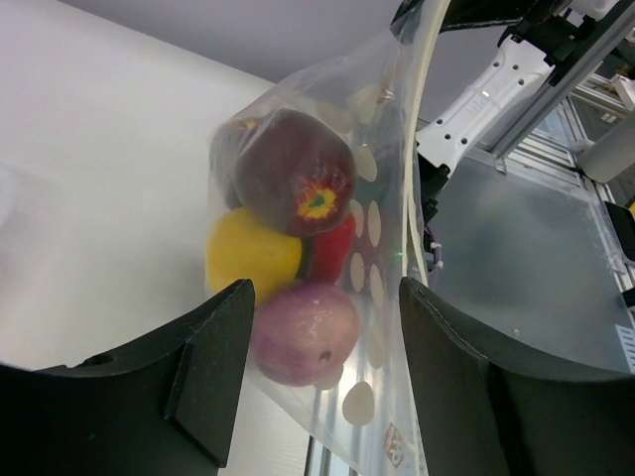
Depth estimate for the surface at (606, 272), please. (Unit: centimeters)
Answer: 68.2 cm
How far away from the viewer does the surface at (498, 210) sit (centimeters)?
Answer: 67.8 cm
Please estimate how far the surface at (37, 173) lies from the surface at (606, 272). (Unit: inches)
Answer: 34.5 in
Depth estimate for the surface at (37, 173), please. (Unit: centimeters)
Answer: 43.7 cm
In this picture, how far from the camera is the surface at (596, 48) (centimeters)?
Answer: 56.0 cm
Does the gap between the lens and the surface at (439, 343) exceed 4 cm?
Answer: Yes
